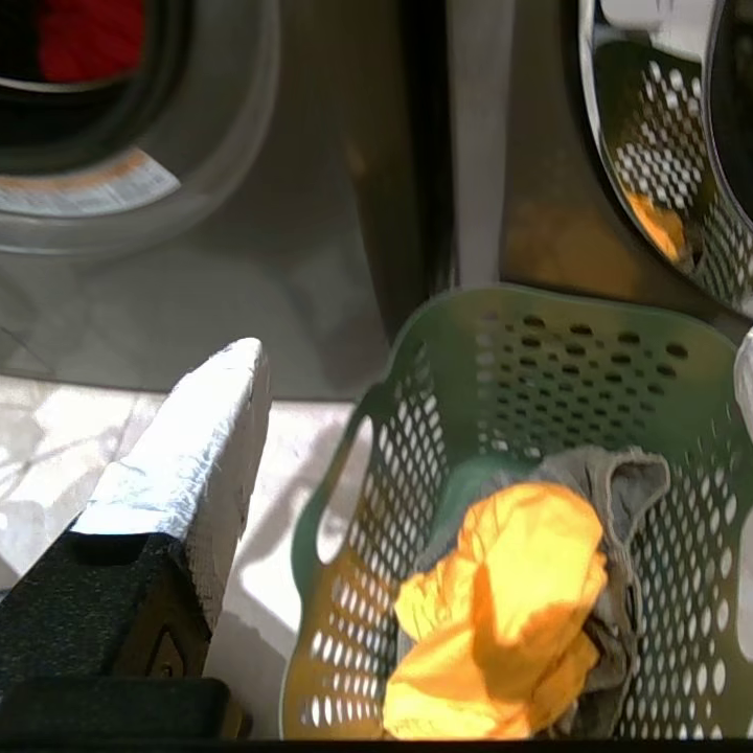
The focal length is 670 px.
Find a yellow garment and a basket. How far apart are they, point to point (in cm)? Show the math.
Yellow garment: pixel (485, 683), depth ≈ 61.6 cm
Basket: pixel (532, 374), depth ≈ 68.7 cm
Gap across the image ≈ 28.9 cm
Depth gap = 68.7 - 61.6 = 7.1 cm
Total distance = sqrt(gap across the image^2 + depth gap^2) = sqrt(28.9^2 + 7.1^2) = 29.8 cm
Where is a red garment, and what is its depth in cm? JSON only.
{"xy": [91, 59], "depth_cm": 71.9}
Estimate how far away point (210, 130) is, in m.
0.516
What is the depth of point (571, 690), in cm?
64.0
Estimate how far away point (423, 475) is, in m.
0.699
